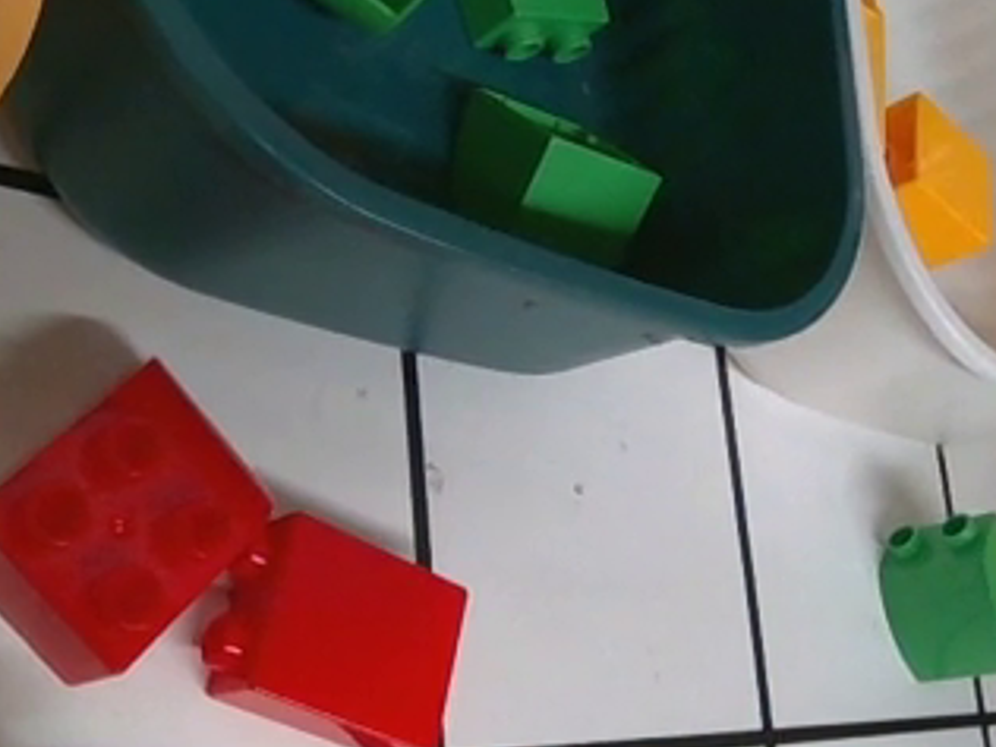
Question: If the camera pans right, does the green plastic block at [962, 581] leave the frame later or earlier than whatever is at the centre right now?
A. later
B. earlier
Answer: A

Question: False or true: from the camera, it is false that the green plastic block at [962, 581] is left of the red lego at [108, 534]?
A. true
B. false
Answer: A

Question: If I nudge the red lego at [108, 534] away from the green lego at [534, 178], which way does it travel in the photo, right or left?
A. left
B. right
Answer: A

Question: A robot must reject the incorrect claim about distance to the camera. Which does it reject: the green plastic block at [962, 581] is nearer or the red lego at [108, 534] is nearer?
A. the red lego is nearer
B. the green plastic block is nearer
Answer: B

